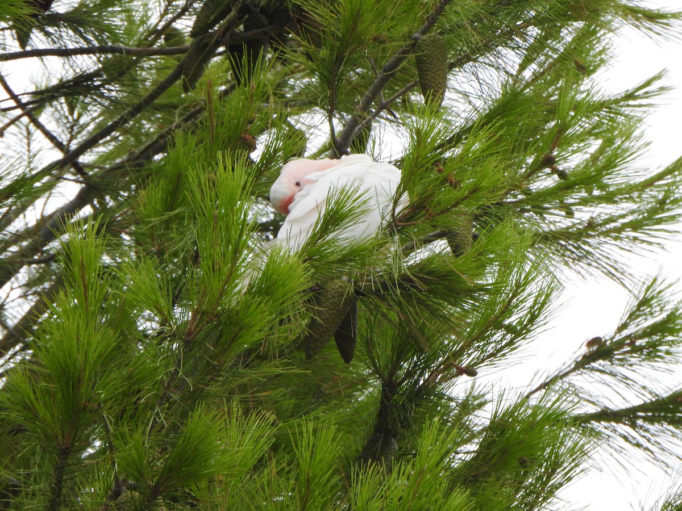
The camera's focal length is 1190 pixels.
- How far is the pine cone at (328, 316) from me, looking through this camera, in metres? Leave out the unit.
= 1.33
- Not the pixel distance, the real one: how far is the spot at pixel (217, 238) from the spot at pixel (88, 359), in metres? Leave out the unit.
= 0.18
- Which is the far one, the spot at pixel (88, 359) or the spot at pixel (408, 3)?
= spot at pixel (408, 3)
